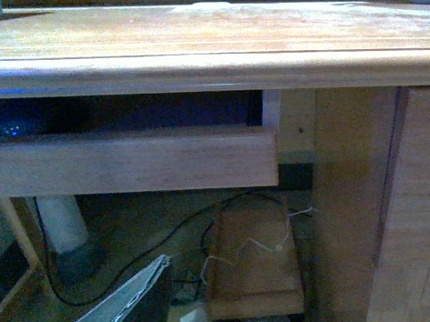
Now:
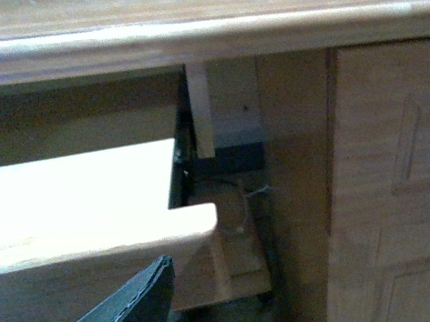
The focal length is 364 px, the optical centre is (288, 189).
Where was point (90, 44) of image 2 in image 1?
[186, 66]
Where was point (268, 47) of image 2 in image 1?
[344, 82]
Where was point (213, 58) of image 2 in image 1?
[292, 87]
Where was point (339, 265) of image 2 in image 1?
[381, 298]
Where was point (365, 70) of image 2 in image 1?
out of view
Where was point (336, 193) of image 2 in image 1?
[389, 226]
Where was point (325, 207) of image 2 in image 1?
[375, 239]
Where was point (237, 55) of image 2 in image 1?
[314, 86]
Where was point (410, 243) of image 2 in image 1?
out of view
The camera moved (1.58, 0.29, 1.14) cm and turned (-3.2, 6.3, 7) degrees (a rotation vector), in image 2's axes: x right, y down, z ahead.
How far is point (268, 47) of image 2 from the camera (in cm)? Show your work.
Match in image 1: (344, 82)
Lens distortion: small
With the camera's turn undone = (344, 82) rotated by (3.2, -6.3, -7) degrees = (290, 57)
Shift in x = 290 - 268 = 22 px
Pixels from centre = 290 - 288 = 2 px
Depth = (focal length * move right - pixels from centre * move ahead) / shift = (364 * 1.58 - 2 * 1.14) / 22 = (575.12 - 2.28) / 22 = 572.84 / 22 = 26.0 cm
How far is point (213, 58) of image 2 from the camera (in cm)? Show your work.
Match in image 1: (292, 87)
Lens distortion: small
With the camera's turn undone = (292, 87) rotated by (3.2, -6.3, -7) degrees = (238, 67)
Shift in x = 238 - 213 = 25 px
Pixels from centre = 238 - 288 = -50 px
Depth = (focal length * move right - pixels from centre * move ahead) / shift = (364 * 1.58 - (-50) * 1.14) / 25 = (575.12 - (-57)) / 25 = 632.12 / 25 = 25.3 cm
